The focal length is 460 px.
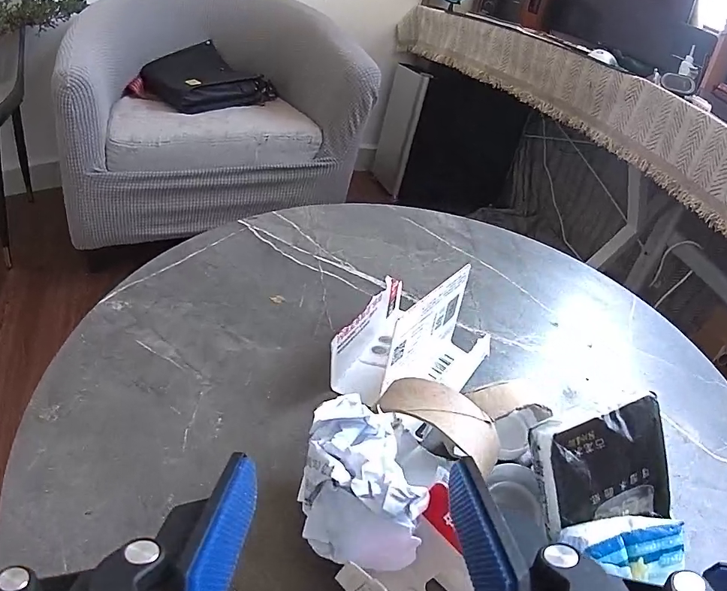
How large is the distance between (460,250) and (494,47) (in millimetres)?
1071

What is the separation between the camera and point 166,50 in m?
1.100

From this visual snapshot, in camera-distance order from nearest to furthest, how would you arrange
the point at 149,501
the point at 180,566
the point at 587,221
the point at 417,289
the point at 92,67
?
1. the point at 180,566
2. the point at 149,501
3. the point at 417,289
4. the point at 92,67
5. the point at 587,221

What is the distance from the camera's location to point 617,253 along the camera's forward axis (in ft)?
3.703

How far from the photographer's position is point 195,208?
37.93 inches

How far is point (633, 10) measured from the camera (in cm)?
103.5

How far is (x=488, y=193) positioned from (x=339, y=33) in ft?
3.046

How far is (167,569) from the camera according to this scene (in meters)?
0.067

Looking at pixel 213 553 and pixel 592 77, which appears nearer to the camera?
pixel 213 553

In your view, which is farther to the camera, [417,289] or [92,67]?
[92,67]

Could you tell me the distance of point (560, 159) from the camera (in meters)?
1.501

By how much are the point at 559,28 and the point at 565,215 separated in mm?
713

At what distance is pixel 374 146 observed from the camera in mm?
1704

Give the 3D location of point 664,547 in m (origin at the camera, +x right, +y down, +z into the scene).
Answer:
(0.111, 0.087, 0.122)

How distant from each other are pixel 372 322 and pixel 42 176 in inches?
61.36

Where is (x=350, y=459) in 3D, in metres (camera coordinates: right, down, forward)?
(-0.004, 0.049, 0.132)

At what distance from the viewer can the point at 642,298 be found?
1.093m

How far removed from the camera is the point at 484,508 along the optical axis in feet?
0.289

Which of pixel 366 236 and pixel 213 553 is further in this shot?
pixel 366 236

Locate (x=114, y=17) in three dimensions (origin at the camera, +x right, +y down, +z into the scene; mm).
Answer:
(-614, -727, 891)

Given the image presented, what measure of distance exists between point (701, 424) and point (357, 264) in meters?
0.269

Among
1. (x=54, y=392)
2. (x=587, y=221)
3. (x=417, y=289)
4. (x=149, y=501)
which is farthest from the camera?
(x=587, y=221)

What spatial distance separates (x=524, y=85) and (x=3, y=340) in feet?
4.545
